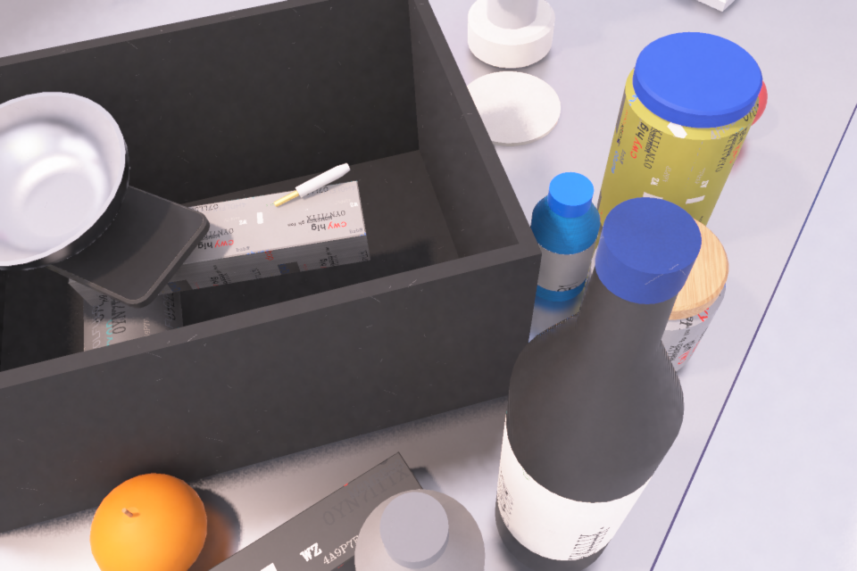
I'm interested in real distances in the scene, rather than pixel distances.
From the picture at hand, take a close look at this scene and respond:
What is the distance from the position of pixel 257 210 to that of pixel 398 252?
139 millimetres

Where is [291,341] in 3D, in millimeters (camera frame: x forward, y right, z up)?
(389, -73, -30)

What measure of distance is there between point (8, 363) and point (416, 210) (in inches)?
13.35

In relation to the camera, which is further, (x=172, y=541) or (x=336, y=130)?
(x=336, y=130)

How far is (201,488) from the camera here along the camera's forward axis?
19.52 inches

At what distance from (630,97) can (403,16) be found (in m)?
0.18

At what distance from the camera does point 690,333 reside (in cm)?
47.1

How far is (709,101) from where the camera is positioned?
0.47 m

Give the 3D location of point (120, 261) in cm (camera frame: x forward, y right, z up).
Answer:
(45.3, -19.2, 1.5)

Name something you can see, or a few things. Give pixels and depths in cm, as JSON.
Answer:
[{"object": "plug", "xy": [315, 183], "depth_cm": 49.2}]

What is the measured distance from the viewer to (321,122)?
60.1 cm

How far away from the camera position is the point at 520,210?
15.79 inches

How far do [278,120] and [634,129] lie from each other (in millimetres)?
278

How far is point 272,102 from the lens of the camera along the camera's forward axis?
1.874 ft

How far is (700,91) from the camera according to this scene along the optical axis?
470 mm

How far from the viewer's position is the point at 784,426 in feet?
4.19

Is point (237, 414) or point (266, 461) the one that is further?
point (266, 461)

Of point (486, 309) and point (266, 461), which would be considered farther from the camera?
point (266, 461)
